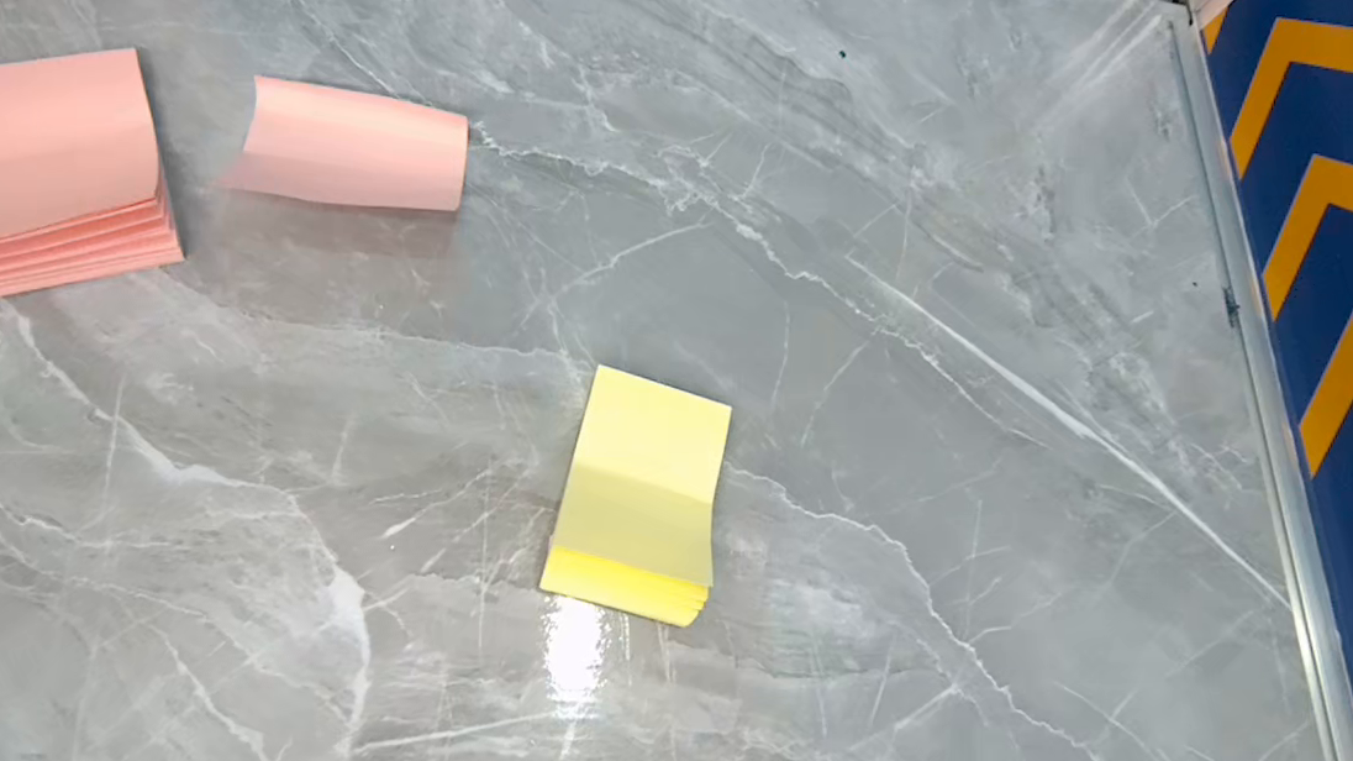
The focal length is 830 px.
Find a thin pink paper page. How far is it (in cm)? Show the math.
Pixel: (342, 146)
Endpoints: (249, 132), (464, 168)
Apparent size = sqrt((464 - 249)^2 + (168 - 132)^2) = 218 px
Real size: about 7.6 cm
Depth = focal length * real size / apparent size = 830 * 7.6 / 218 = 28.9 cm
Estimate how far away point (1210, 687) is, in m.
0.332
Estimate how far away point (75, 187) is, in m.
0.277
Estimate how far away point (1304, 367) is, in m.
0.441
